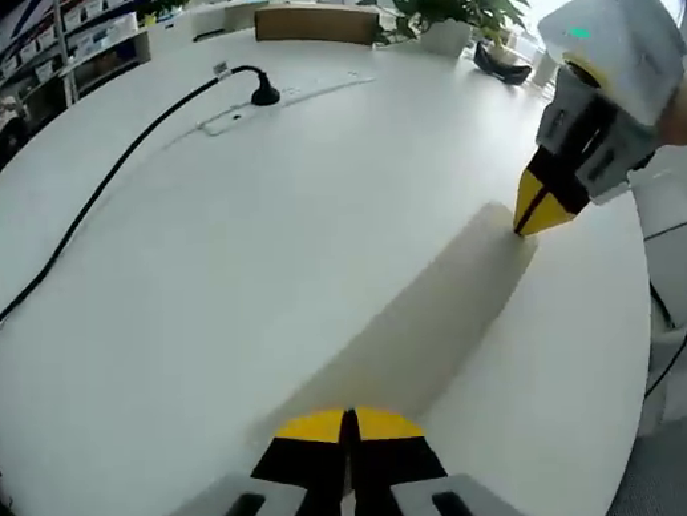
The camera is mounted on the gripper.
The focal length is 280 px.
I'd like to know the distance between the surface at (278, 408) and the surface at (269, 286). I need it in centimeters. 8 centimeters
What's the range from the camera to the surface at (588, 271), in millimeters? 223 millimeters
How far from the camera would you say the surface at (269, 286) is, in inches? 7 inches
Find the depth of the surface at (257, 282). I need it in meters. 0.18 meters
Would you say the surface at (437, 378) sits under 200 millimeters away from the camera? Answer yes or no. yes
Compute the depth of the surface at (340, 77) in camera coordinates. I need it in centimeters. 39 centimeters
